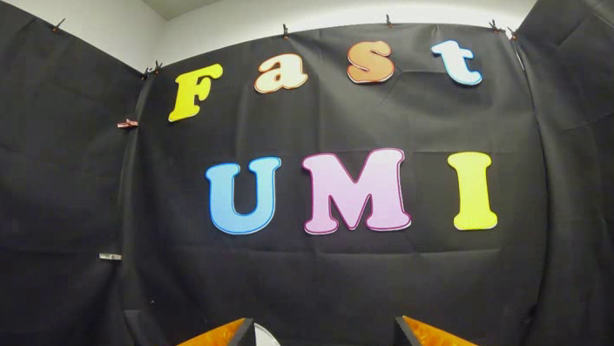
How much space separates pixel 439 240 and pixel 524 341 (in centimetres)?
62.1

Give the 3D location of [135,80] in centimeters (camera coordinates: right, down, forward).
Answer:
(-107.8, -70.3, 148.5)

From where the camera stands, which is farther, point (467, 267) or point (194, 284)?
point (194, 284)

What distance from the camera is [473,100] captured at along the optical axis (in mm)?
1010

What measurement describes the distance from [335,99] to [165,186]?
83.7 centimetres

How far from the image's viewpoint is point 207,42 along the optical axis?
62.69 inches

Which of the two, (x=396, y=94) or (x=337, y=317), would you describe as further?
(x=396, y=94)

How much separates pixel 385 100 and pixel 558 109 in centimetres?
73.5

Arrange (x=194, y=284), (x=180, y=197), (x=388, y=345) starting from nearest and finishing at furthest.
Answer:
(x=388, y=345), (x=194, y=284), (x=180, y=197)

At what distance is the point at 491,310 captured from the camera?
70.8 cm

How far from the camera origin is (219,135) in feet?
3.90

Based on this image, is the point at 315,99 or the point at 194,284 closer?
the point at 194,284

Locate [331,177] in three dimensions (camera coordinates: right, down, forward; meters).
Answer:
(0.084, 0.016, 0.984)

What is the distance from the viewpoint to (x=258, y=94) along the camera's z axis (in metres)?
1.25

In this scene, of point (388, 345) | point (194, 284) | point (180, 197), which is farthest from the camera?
point (180, 197)

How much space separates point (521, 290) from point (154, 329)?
5.057 ft

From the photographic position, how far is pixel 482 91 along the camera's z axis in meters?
1.02

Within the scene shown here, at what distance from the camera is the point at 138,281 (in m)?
1.06

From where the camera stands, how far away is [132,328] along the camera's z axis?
0.97m

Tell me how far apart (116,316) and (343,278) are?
110.8 cm

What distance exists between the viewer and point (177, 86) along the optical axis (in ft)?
4.69

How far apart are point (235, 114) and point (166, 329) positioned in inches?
45.06

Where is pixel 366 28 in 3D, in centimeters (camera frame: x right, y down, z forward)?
(29.4, -90.2, 133.1)
